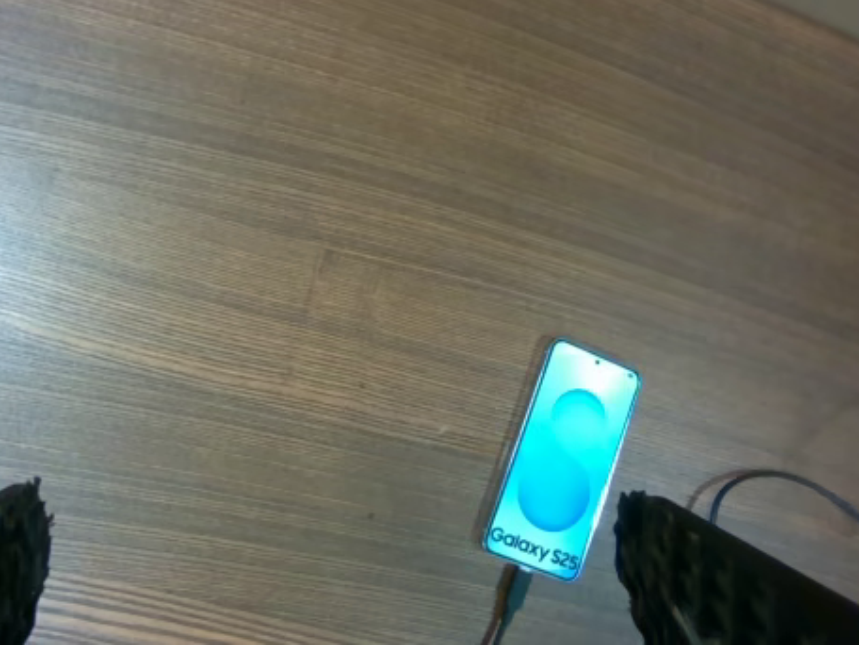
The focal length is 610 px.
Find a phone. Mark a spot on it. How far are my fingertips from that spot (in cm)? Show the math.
Where the fingertips would meet: at (339, 523), depth ≈ 9.5 cm
Phone: at (584, 393), depth ≈ 40.6 cm
Ahead = object depth − fingertip depth = 40.6 − 9.5 = 31.1 cm
Right of the fingertips ≈ 16.0 cm
Down from the fingertips ≈ 2.3 cm
Total distance = √(ahead² + right² + down²) = √(31.1² + 16.0² + 2.3²) = 35.0 cm
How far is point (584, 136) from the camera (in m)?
0.43
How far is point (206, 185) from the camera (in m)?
0.38
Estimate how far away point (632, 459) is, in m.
0.42
